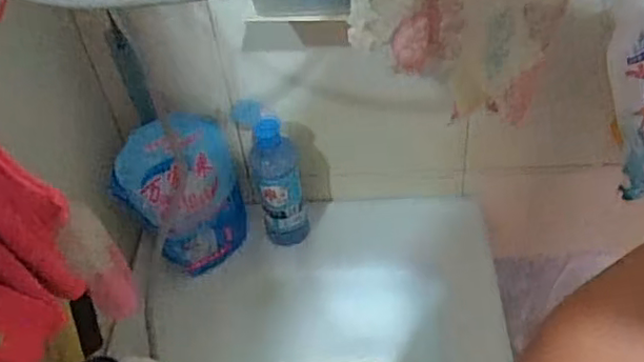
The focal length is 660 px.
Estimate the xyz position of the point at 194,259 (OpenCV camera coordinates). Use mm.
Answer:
(-139, 85, 718)

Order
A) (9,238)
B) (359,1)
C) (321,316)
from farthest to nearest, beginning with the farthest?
1. (321,316)
2. (359,1)
3. (9,238)

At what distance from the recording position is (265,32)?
617 mm

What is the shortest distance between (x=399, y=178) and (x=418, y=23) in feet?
0.952

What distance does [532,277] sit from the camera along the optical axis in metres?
0.891

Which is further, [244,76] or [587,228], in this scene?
[587,228]

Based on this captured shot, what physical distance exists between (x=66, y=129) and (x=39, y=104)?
37mm

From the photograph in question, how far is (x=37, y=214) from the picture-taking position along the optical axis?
443 millimetres

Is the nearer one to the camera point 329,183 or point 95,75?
point 95,75

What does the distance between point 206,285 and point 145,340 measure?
81 mm

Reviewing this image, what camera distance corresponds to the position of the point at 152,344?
686mm

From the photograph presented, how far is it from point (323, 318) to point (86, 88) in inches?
13.52

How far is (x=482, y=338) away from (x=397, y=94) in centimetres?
29.0

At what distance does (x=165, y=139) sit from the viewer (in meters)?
0.650

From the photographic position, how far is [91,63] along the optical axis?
63.5 cm

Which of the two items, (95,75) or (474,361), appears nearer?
(95,75)

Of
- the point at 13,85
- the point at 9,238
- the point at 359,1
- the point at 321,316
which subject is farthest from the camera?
the point at 321,316

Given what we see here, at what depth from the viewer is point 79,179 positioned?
0.719 meters

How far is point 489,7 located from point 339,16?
12.0 cm

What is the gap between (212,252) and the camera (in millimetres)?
724

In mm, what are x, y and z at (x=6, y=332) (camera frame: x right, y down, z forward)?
(-186, 89, 394)

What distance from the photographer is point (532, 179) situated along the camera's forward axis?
2.446 ft

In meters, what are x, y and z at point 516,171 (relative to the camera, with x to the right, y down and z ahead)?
(0.222, -0.011, 0.743)
